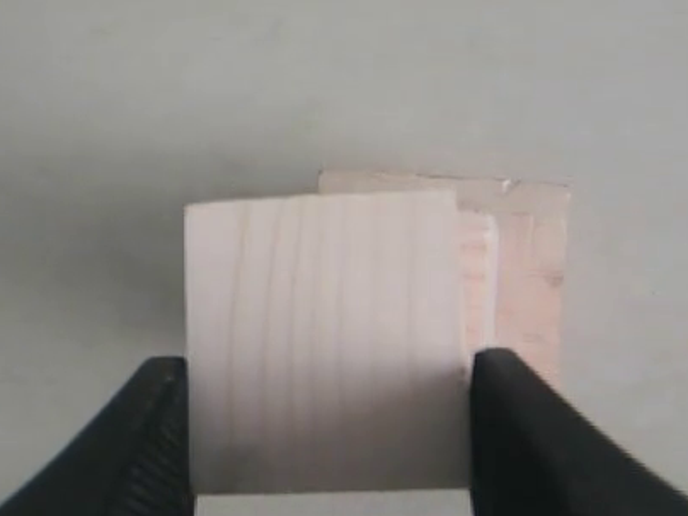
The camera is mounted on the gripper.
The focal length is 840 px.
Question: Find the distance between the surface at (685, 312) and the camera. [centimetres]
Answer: Its depth is about 33 cm.

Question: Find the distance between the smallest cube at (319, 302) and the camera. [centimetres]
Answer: Its depth is about 12 cm.

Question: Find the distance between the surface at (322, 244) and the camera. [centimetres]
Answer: Its depth is about 12 cm.

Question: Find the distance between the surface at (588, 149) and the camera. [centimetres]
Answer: Its depth is about 33 cm.

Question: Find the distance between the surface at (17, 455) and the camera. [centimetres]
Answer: Its depth is about 38 cm.

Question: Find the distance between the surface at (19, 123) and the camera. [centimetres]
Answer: Its depth is about 37 cm.

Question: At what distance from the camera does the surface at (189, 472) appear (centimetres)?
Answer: It's roughly 9 cm from the lens.

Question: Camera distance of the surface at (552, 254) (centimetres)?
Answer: The depth is 26 cm.

